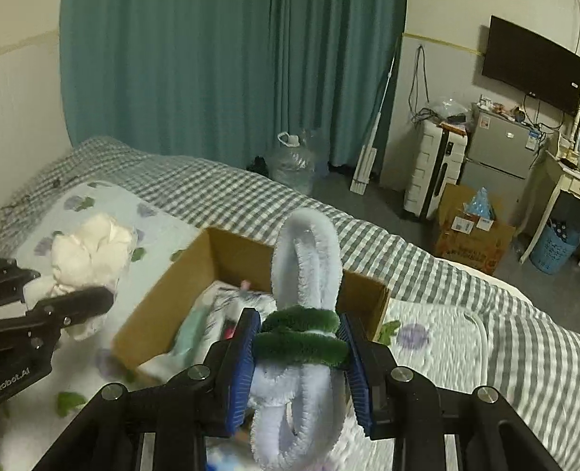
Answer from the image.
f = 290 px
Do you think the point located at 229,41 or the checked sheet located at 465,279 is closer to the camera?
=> the checked sheet
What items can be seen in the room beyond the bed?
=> There are a teal curtain, a large clear plastic bottle, a wall-mounted screen, a white suitcase-like case, a small grey fridge-like cabinet, a cardboard box, a table and a blue bin.
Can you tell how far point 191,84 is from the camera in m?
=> about 1.36 m
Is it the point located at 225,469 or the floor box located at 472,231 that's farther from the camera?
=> the floor box
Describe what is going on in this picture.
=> A gripper with black arms and blue tips holds a fluffy white item with a dark green band above an open box on a bed. Another black gripper at the left holds a crumpled cream item. Behind the bed are a curtain, a wall-mounted screen and assorted household things on the floor.
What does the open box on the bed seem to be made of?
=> It seems to be made of brown cardboard.
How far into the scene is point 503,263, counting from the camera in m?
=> about 1.44 m
